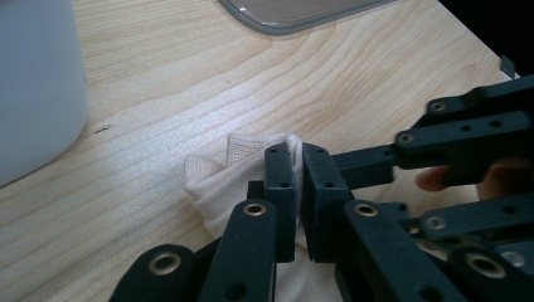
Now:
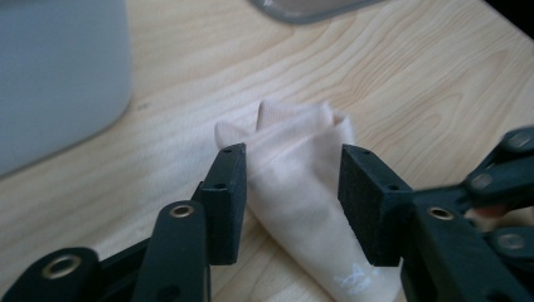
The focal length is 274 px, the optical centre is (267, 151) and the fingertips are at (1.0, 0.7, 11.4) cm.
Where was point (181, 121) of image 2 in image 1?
[148, 145]
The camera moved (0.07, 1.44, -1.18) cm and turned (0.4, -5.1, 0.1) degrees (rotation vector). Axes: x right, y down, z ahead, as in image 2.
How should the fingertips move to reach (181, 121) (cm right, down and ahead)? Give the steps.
Same point in image 1: (148, 145)
Lens distortion: small
With the camera's turn undone = (148, 145) rotated by (-0.4, 5.1, -0.1) degrees = (176, 147)
Shift in y = 147 - 121 = 26 px
Pixels from centre = 147 - 151 = -4 px
Depth = (focal length * move down - pixels from centre * move ahead) / shift = (274 * 1.44 - (-4) * (-1.18)) / 26 = (394.56 - 4.72) / 26 = 389.84 / 26 = 15.0 cm
Right of the camera = (x - centre x) * depth / focal length = (181 - 267) * 15.0 / 274 = -4.7 cm
Down from the camera = (y - centre y) * depth / focal length = (121 - 151) * 15.0 / 274 = -1.6 cm
From the fingertips = (right, down, depth) - fingertips = (-4.7, -1.6, 15.0) - (1.0, 0.7, 11.4) = (-5.7, -2.3, 3.6) cm
Between the fingers? no
